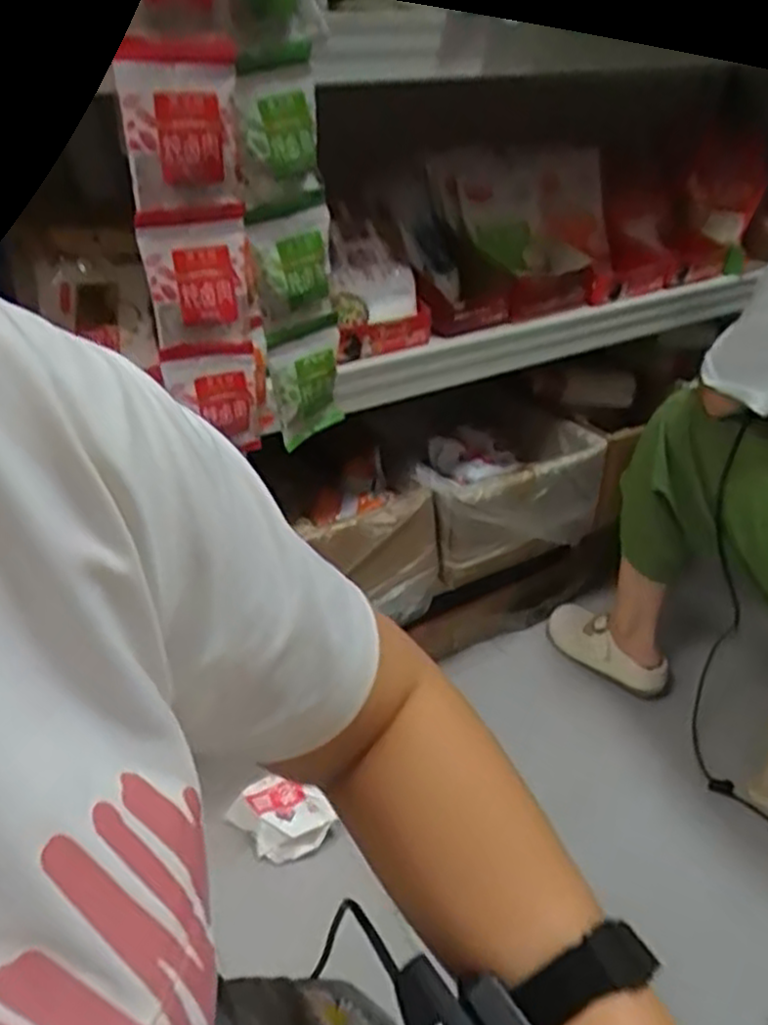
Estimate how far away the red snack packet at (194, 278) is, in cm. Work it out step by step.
Endpoints: (188, 209), (203, 343)
True size: about 12.0 cm
Apparent size = sqrt((203 - 188)^2 + (343 - 209)^2) = 135 px
Focal length: about 770 px
Distance = focal length * true size / apparent size = 770 * 12.0 / 135 = 68.4 cm
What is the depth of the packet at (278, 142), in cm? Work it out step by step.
Endpoints: (272, 69), (283, 214)
True size: about 12.6 cm
Apparent size = sqrt((283 - 272)^2 + (214 - 69)^2) = 145 px
Distance = focal length * true size / apparent size = 770 * 12.6 / 145 = 66.9 cm
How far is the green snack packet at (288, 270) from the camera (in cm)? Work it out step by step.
Endpoints: (280, 217), (280, 321)
True size: about 10.1 cm
Apparent size = 321 - 217 = 104 px
Distance = focal length * true size / apparent size = 770 * 10.1 / 104 = 74.8 cm
